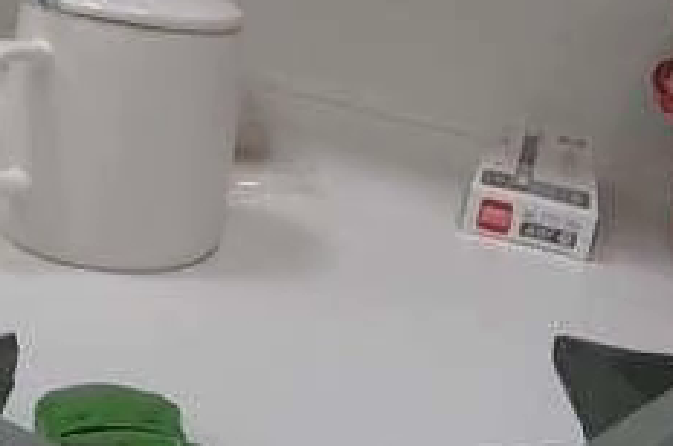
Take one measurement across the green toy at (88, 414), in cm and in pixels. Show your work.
Actual size ≈ 3.9 cm
Opposite edges: (35, 402), (187, 438)
Size in pixels = √((187 - 35)² + (438 - 402)²) = 156 px
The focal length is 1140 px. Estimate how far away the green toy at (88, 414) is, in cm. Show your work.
Distance from the camera = focal length · actual size / size in pixels = 1140 · 3.9 / 156 = 28.5 cm
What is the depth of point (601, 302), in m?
0.46
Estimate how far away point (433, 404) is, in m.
0.35
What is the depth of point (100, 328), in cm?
36.6
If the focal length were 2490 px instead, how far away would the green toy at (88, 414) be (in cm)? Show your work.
Distance from the camera = focal length · actual size / size in pixels = 2490 · 3.9 / 156 = 62.2 cm
